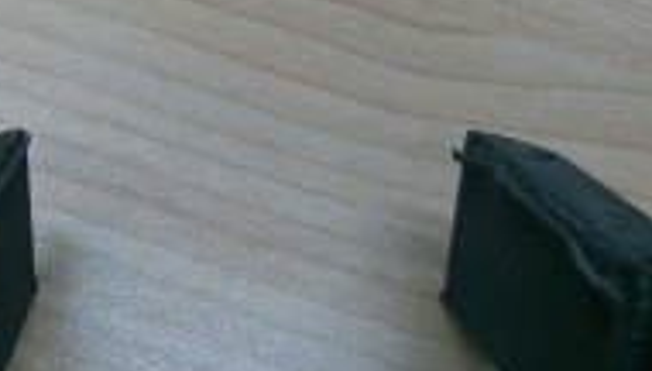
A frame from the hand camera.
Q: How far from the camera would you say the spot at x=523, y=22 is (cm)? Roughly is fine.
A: 14 centimetres
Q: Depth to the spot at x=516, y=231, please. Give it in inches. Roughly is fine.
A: 3 inches
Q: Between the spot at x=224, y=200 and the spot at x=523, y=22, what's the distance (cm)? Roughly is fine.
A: 6 centimetres
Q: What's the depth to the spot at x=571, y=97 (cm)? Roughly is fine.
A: 13 centimetres
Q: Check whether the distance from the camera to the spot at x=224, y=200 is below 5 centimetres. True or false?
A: False
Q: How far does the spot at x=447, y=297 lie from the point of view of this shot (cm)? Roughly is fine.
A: 11 centimetres
